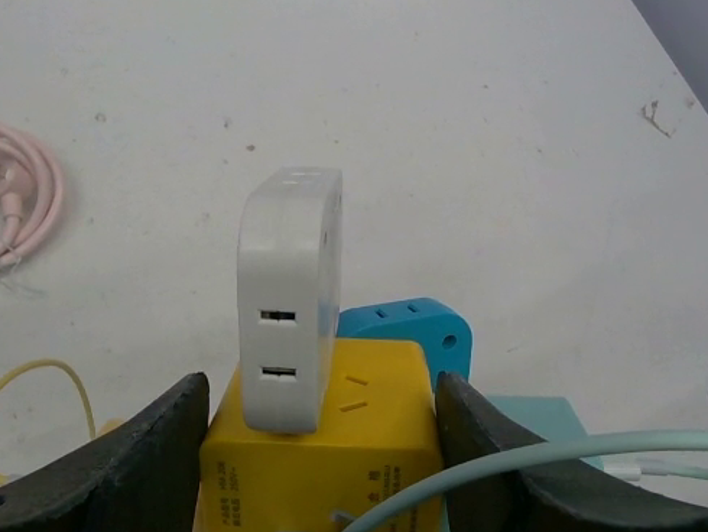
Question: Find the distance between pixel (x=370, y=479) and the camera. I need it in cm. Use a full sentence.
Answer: The camera sees pixel (x=370, y=479) at a depth of 12.4 centimetres.

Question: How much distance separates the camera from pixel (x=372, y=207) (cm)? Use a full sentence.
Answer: In this image, the depth of pixel (x=372, y=207) is roughly 44.7 centimetres.

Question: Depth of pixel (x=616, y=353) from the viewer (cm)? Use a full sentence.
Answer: The camera sees pixel (x=616, y=353) at a depth of 46.2 centimetres.

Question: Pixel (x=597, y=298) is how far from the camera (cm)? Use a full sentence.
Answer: From where the picture was taken, pixel (x=597, y=298) is about 48.0 centimetres away.

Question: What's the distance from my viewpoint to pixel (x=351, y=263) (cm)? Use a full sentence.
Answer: The estimated depth of pixel (x=351, y=263) from the camera is 42.0 centimetres.

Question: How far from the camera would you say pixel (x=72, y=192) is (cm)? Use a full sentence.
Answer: Pixel (x=72, y=192) is at a depth of 37.8 centimetres.

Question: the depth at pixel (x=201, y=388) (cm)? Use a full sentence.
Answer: From the viewpoint of this photo, pixel (x=201, y=388) is 13.6 centimetres away.

